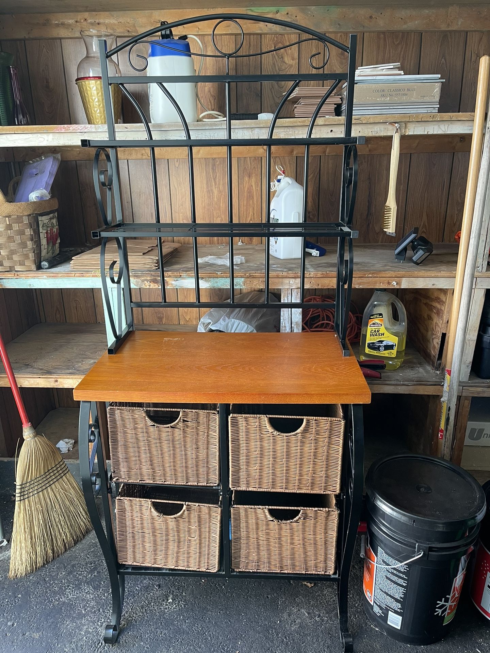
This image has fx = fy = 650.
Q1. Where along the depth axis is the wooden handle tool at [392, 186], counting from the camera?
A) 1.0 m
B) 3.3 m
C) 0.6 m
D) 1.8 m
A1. D) 1.8 m

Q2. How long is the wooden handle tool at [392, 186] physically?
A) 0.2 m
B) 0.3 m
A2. B) 0.3 m

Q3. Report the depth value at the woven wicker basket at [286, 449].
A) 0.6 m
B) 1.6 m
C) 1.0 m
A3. B) 1.6 m

